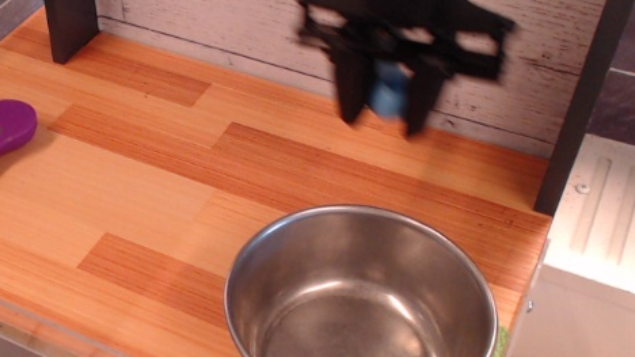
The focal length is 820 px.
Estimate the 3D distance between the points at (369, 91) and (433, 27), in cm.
6.9
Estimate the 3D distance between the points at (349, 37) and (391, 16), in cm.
2.5
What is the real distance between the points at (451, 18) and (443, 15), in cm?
0.4
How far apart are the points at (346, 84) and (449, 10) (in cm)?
6.1
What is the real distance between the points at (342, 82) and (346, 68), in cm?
0.9
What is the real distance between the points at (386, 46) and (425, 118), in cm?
4.1
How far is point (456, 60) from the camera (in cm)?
38.9
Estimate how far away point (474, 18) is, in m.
0.377
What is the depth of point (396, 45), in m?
0.397
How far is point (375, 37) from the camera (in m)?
0.403
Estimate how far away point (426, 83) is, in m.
0.393
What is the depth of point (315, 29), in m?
0.410
